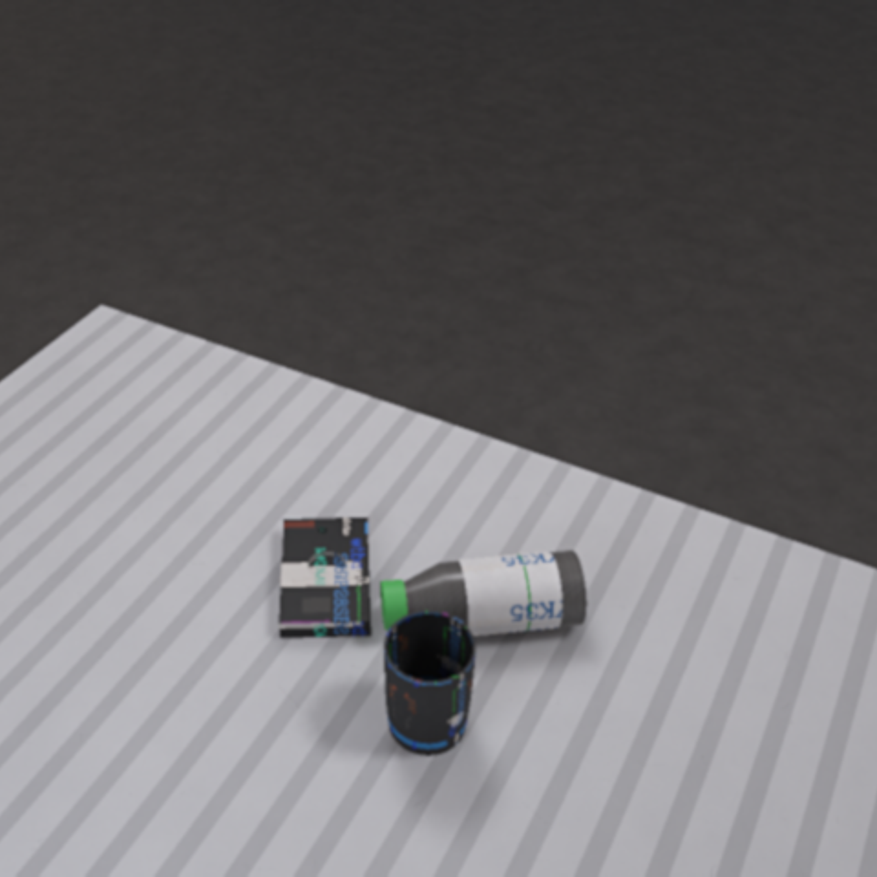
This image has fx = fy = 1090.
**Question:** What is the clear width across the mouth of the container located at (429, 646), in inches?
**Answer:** 1.8

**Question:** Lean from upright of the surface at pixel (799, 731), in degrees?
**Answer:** 90

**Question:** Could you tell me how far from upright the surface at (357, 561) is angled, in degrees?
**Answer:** 90

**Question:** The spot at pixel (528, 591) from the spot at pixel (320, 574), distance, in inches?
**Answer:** 5.3

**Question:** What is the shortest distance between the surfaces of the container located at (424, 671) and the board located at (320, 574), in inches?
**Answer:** 1.8

